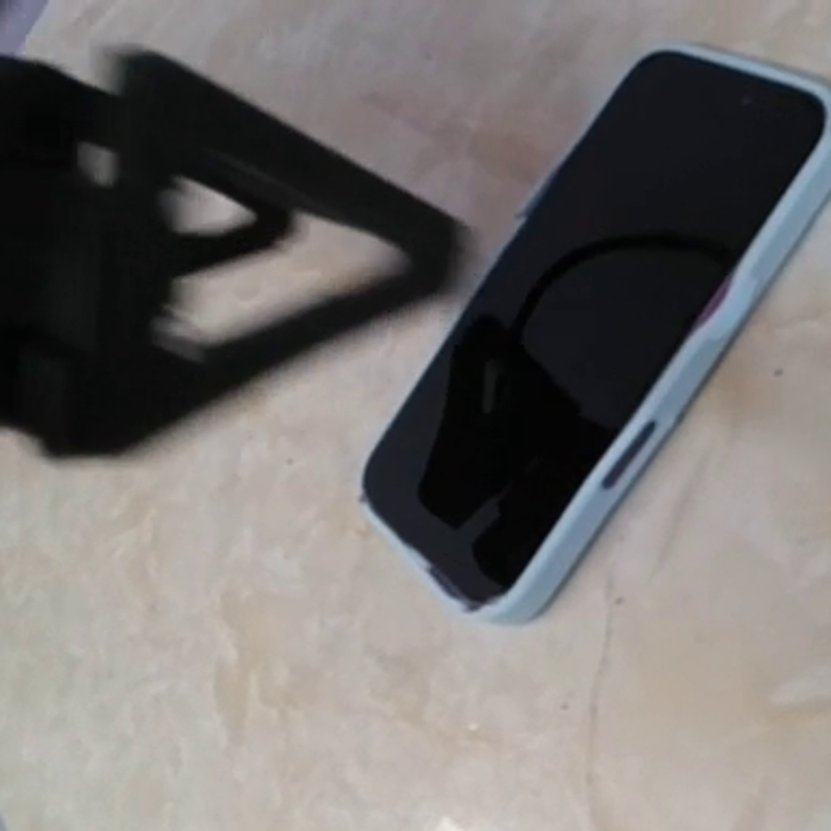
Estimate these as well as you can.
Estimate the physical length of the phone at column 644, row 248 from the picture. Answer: Somewhere around 15.1 cm.
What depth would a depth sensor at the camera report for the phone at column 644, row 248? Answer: That's 26.0 cm.
